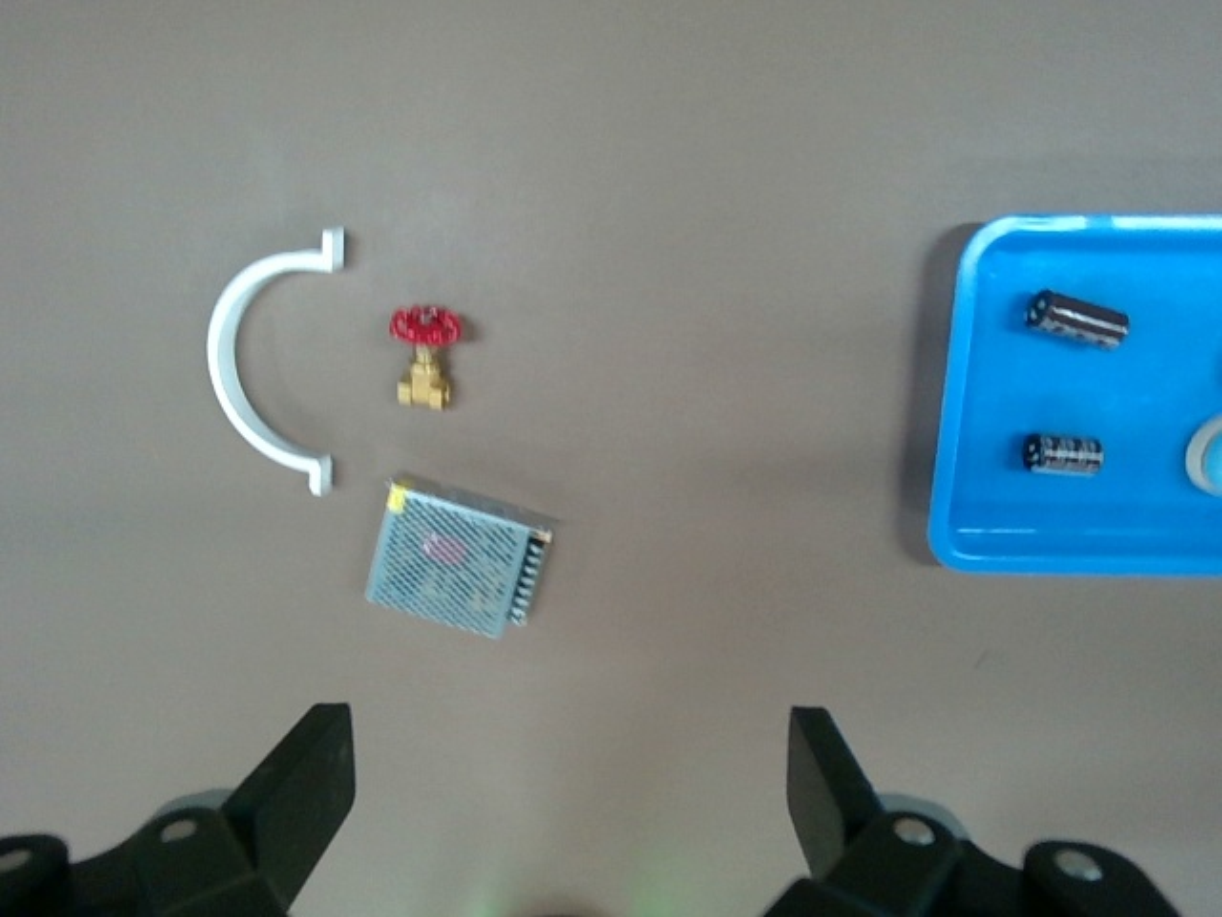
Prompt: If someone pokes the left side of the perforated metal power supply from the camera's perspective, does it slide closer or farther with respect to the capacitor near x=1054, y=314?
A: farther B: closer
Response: B

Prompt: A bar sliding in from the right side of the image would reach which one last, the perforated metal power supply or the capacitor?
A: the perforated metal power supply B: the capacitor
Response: A

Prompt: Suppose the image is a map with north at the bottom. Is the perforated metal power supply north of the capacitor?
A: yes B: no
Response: A

